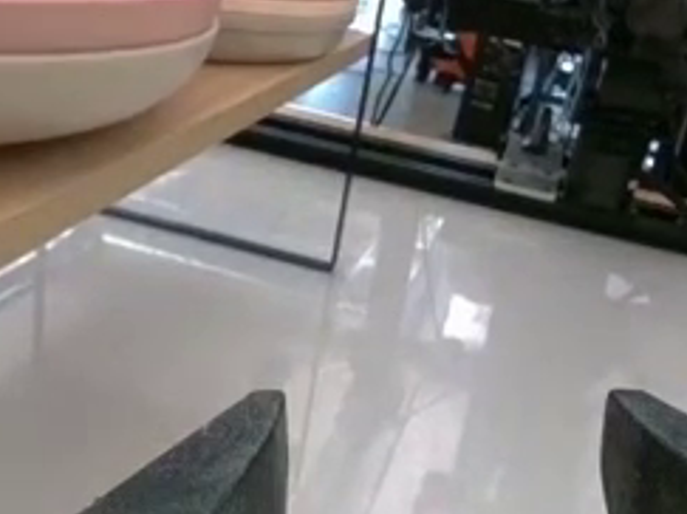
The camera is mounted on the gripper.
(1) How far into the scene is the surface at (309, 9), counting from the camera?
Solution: 0.387m
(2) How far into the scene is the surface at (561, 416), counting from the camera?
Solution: 0.465m
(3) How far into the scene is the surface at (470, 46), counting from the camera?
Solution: 1.337m
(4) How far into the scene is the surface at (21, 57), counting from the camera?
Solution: 0.199m
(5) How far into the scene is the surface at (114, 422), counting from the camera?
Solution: 0.402m
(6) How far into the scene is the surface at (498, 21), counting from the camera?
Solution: 1.114m
